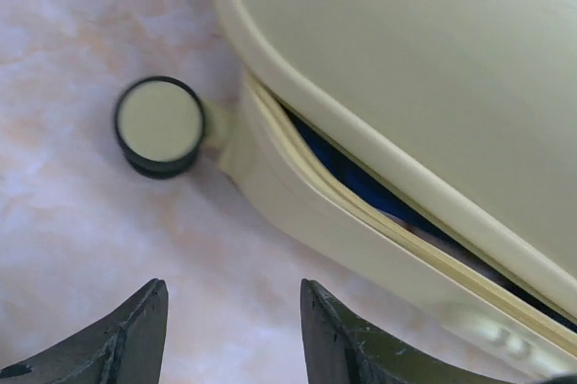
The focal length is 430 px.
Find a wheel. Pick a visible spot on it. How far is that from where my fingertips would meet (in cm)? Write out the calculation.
Where the fingertips would meet: pixel (233, 292), depth ≈ 14.9 cm
Wheel: pixel (157, 115), depth ≈ 24.6 cm
Ahead = object depth - fingertip depth = 24.6 - 14.9 = 9.7 cm
Right of the fingertips ≈ -4.4 cm
Down from the fingertips ≈ -8.9 cm
Distance = √(ahead² + right² + down²) = √(9.7² + (-4.4)² + (-8.9)²) = 13.9 cm
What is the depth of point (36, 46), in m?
0.290
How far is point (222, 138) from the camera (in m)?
0.264
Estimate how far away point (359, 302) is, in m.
0.314
